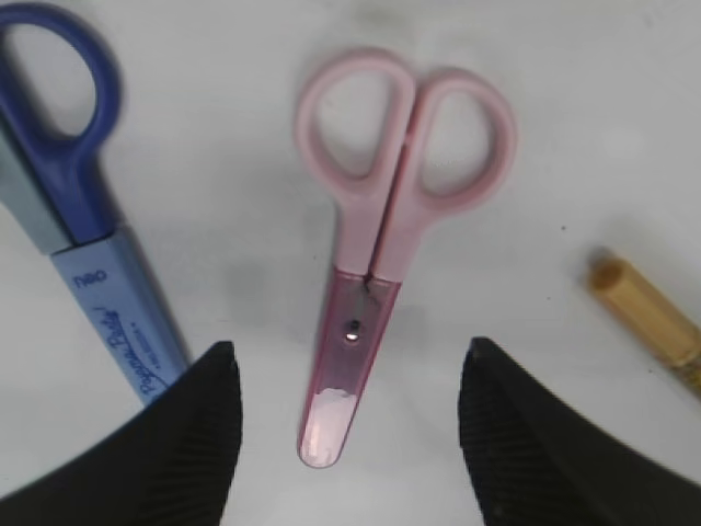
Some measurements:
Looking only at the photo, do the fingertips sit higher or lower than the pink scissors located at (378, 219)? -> In the photo, the fingertips appear lower than the pink scissors located at (378, 219).
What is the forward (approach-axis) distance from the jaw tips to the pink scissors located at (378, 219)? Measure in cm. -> The pink scissors located at (378, 219): 2.4 centimetres.
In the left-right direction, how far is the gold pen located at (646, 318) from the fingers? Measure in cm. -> Roughly 7.7 centimetres to the right for the gold pen located at (646, 318).
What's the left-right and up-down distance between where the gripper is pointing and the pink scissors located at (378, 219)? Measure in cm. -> 0.8 centimetres to the right and 2.3 centimetres up in the gripper's frame.
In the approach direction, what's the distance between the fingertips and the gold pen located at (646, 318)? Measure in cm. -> Estimated 1.7 centimetres.
